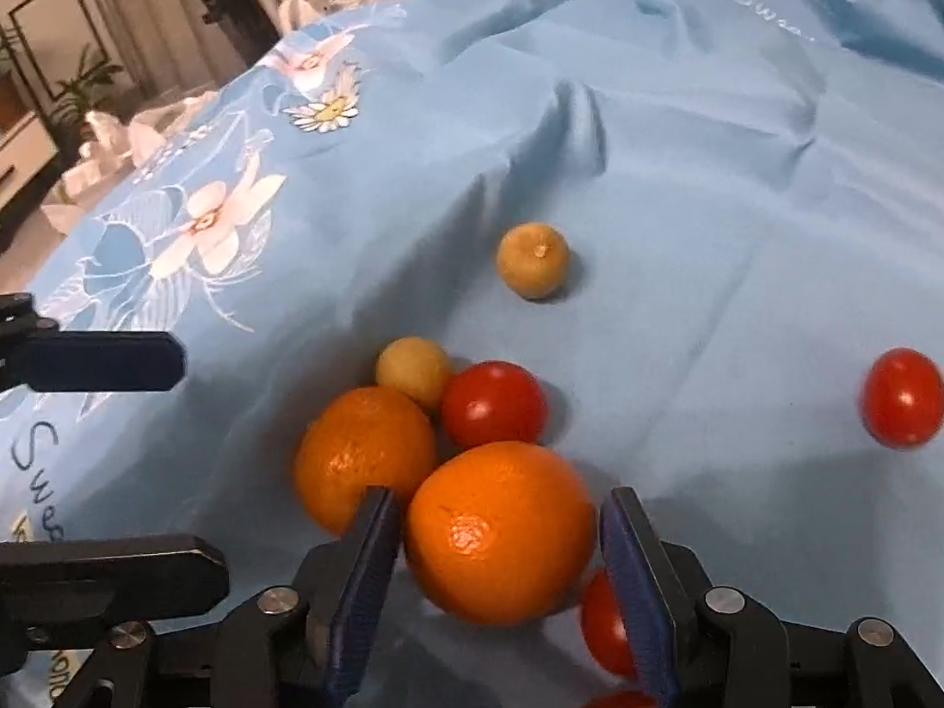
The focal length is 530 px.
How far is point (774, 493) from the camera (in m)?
0.137
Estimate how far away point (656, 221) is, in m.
0.208
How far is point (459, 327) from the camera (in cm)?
18.7
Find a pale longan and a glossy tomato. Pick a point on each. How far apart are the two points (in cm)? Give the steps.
Pale longan: at (412, 372), depth ~ 15.3 cm
Glossy tomato: at (494, 404), depth ~ 14.4 cm
Offset in the image plane ~ 2.5 cm
Depth offset = 15.3 - 14.4 = 0.9 cm
Distance = sqrt(offset in the image plane**2 + depth offset**2) = sqrt(2.5**2 + 0.9**2) = 2.7 cm
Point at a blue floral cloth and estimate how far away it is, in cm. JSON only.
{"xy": [763, 162], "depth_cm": 19.9}
